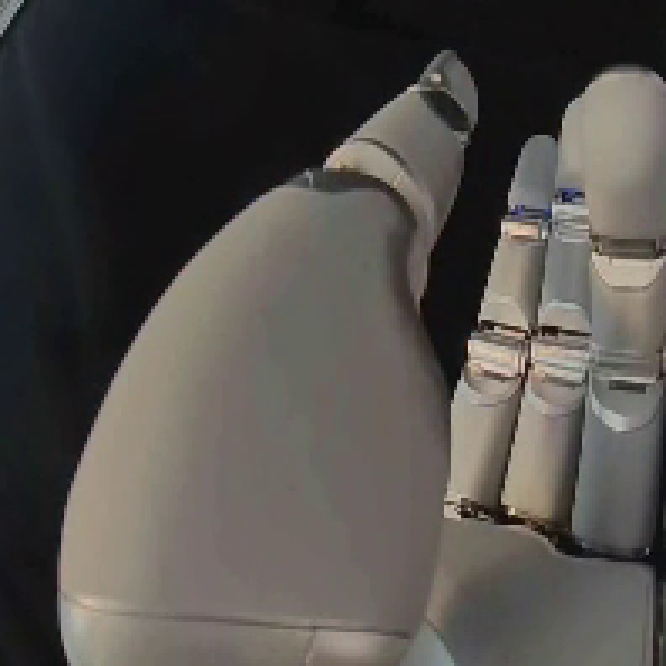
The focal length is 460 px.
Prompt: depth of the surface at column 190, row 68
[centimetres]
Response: 75.3 cm

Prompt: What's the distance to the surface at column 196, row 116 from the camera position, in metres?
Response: 0.723 m

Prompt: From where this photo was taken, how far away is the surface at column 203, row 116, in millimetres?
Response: 719 mm

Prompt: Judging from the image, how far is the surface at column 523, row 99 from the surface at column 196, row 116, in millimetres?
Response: 524 mm

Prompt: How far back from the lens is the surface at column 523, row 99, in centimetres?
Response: 56.5 cm

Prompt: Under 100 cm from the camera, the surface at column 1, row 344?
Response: yes

